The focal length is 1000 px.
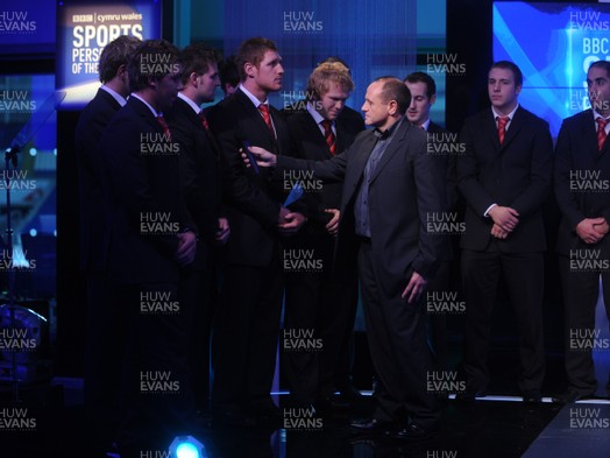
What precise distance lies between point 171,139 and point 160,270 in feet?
1.97

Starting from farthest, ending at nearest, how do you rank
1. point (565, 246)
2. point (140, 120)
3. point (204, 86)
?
point (565, 246), point (204, 86), point (140, 120)

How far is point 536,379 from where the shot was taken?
6.14 metres

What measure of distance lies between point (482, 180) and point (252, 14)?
196cm

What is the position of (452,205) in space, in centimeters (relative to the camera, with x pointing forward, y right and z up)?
(632, 93, 15)

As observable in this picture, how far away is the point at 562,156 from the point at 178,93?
2.46 metres

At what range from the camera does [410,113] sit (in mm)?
6203

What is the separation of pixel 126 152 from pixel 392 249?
1.50 meters

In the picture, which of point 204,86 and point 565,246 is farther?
point 565,246

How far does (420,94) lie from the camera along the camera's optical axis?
6175 mm

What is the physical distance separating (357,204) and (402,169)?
339mm

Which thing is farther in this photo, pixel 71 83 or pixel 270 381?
pixel 71 83

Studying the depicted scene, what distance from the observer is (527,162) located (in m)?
6.14

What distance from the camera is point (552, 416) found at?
228 inches

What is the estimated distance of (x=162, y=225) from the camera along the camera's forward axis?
4321 millimetres

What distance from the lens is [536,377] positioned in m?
6.14

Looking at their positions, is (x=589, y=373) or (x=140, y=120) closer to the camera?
(x=140, y=120)

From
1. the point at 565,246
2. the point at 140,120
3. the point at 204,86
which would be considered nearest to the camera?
the point at 140,120

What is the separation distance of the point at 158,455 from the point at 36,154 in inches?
290

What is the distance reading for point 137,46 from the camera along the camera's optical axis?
15.5 ft

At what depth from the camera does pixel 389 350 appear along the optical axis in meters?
5.17

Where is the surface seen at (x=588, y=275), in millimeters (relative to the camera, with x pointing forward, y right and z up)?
(6132, 1747, -287)

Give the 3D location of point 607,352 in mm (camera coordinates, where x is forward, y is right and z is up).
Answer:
(6701, 2035, -831)
